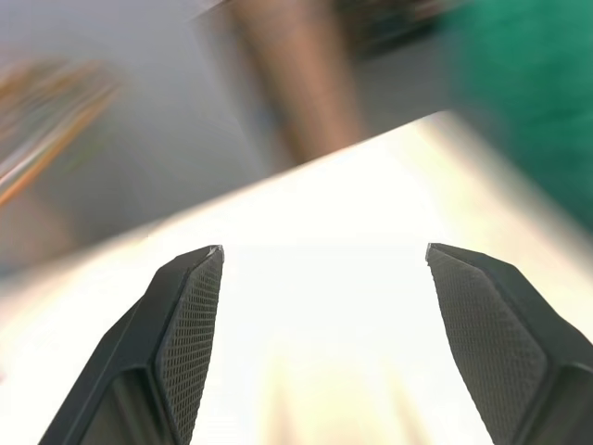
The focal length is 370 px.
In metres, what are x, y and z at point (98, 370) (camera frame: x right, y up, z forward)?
(-0.033, -0.024, 0.059)

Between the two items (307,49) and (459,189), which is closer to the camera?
(459,189)

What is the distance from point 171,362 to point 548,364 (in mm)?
63

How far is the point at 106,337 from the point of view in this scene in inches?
2.55

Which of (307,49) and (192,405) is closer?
(192,405)

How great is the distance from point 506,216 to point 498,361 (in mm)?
233

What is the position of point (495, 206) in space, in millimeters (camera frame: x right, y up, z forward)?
(152, 15, 281)

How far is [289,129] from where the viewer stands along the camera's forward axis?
0.866 m

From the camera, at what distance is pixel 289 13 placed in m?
0.832

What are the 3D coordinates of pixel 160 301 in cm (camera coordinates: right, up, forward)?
(-2.6, -1.5, 7.0)

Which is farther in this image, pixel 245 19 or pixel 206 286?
pixel 245 19

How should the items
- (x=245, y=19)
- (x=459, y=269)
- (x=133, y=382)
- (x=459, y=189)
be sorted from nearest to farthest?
(x=133, y=382)
(x=459, y=269)
(x=459, y=189)
(x=245, y=19)

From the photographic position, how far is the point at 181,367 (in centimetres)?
6.8

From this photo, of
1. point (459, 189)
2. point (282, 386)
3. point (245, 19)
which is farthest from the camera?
point (245, 19)

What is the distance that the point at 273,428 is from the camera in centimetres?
21.1

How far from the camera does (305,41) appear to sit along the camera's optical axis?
85.5 centimetres

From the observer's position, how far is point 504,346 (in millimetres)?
68

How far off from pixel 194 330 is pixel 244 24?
82.1 cm

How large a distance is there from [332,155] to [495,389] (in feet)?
1.349

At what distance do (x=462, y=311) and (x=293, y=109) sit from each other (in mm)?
844

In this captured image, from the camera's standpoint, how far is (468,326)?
81mm

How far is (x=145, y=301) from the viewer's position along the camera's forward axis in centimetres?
7.1

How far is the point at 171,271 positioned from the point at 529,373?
71 mm
